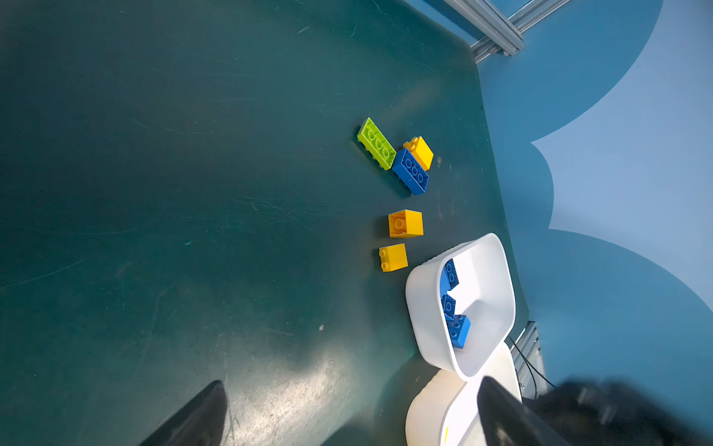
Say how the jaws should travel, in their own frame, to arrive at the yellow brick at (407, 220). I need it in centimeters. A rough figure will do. right 8 cm, down 4 cm, forward 25 cm
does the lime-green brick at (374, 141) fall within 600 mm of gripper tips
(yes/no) yes
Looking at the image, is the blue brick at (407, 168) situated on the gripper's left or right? right
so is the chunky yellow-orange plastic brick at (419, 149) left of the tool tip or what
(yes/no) no
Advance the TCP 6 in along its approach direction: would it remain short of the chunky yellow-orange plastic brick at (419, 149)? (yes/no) yes
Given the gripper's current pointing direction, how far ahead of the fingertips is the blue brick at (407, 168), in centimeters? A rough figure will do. 31 cm
